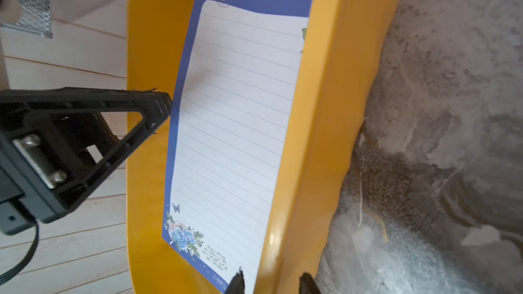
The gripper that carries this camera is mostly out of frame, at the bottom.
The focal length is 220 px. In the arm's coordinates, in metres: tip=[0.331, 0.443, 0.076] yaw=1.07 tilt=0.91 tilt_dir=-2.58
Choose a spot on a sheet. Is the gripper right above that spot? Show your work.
Sheet: at (236, 121)
Going straight down, the gripper lands at: (344, 248)
Offset right in the picture ≈ -0.076 m
Offset up in the picture ≈ 0.074 m
Picture right, in the arm's axes = (cos(yaw), sin(yaw)) = (cos(1.07), sin(1.07)) = (0.480, 0.877)
Picture up, in the arm's axes = (-sin(yaw), cos(yaw)) = (-0.877, 0.480)
Move = offset right × picture right + offset up × picture up = -0.076 × (0.480, 0.877) + 0.074 × (-0.877, 0.480) = (-0.101, -0.031) m
Goal = tip + move = (0.331, 0.443) + (-0.101, -0.031) = (0.230, 0.412) m
Length of the move = √((-0.101)² + (-0.031)²) = 0.106 m
Lined up (within 0.02 m)? 0.106 ≥ 0.02, so no
